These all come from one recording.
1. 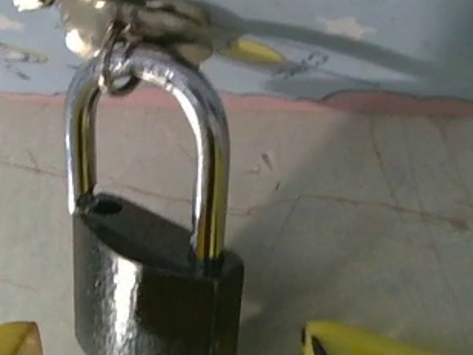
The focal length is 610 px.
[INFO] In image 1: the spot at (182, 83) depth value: 7.7 cm.
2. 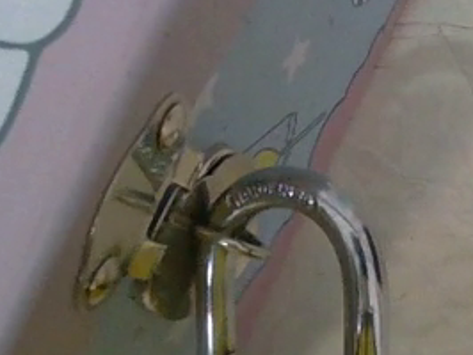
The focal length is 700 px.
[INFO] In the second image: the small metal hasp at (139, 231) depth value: 7.1 cm.
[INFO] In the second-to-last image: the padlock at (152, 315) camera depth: 8.8 cm.
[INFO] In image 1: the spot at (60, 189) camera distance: 14.0 cm.
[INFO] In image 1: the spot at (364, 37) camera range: 7.7 cm.
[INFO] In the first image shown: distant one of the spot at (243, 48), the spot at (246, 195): The spot at (246, 195).
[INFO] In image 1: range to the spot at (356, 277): 10.3 cm.
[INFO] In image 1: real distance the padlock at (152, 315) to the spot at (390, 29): 5.0 cm.
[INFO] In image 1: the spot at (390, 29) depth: 7.4 cm.
